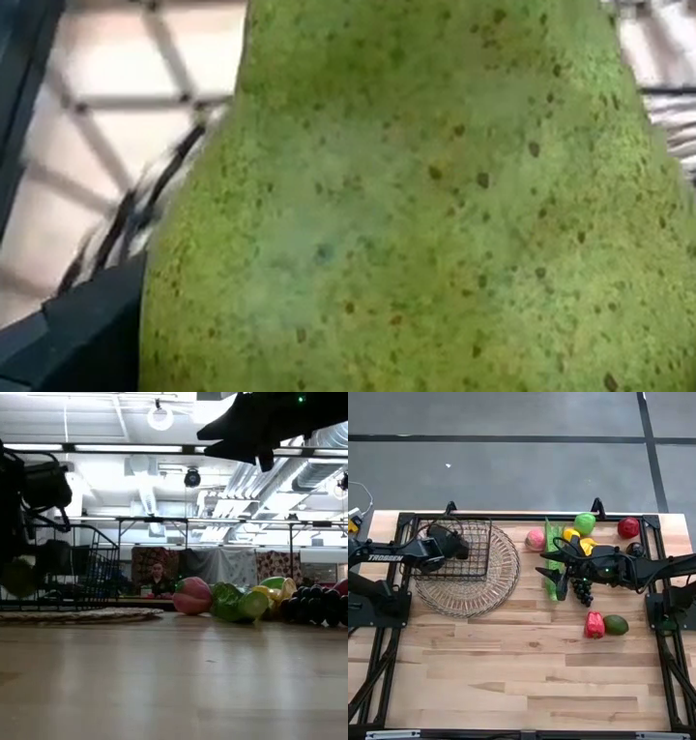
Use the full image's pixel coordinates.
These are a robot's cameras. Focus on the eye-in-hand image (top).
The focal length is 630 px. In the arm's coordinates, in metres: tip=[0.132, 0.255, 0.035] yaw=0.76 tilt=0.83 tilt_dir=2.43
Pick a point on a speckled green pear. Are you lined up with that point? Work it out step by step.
Speckled green pear: at (429, 169)
Going straight down, the gripper lands at: (433, 263)
Offset right in the image ≈ 0.001 m
Offset up in the image ≈ -0.005 m (measured in the arm's xy plane; from this camera angle, the point appears above the landing spot)
Image right, in the arm's axes = (cos(yaw), sin(yaw)) = (cos(0.76), sin(0.76)) = (0.725, 0.689)
Image up, in the arm's axes = (-sin(yaw), cos(yaw)) = (-0.689, 0.725)
Move = offset right × image right + offset up × image up = 0.001 × (0.725, 0.689) + (-0.005) × (-0.689, 0.725) = (0.004, -0.003) m
Goal = tip + move = (0.132, 0.255) + (0.004, -0.003) = (0.136, 0.252) m
Distance to move = √(0.004² + (-0.003)²) = 0.005 m
Lined up (within 0.02 m)? 0.005 < 0.02, so yes
